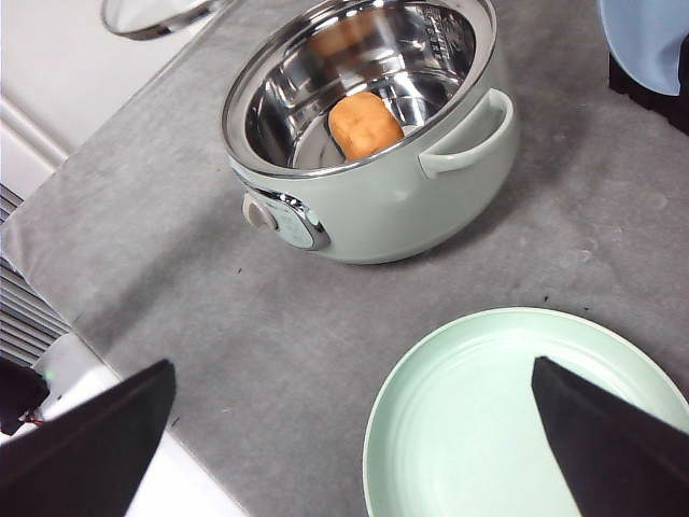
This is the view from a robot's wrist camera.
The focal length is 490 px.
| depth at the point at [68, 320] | 57 cm |
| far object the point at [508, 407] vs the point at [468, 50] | the point at [468, 50] |
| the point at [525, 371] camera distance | 34 cm |
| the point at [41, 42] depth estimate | 123 cm |
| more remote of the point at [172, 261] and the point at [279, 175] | the point at [172, 261] |
